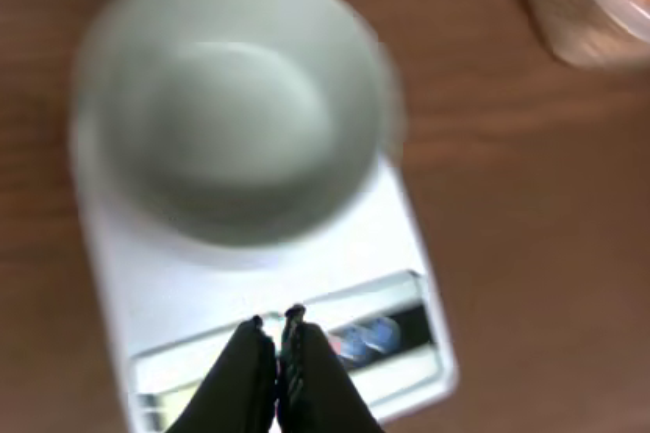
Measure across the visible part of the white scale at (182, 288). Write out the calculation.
Real size ≈ 15.7 cm
Edges: (97, 286), (421, 244)
Apparent size = √((421 - 97)² + (286 - 244)²) = 327 px
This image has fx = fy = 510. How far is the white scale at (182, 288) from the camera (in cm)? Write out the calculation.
Distance from the camera = focal length × real size / apparent size = 510 × 15.7 / 327 = 24.5 cm
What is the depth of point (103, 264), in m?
0.22
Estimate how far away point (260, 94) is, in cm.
24.4
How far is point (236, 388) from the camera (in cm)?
6.9
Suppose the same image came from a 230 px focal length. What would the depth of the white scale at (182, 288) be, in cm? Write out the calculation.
Distance from the camera = focal length × real size / apparent size = 230 × 15.7 / 327 = 11.0 cm
